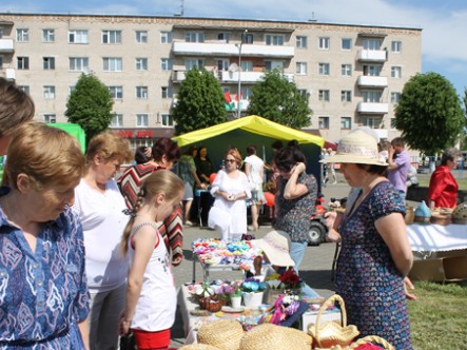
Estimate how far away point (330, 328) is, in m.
2.713
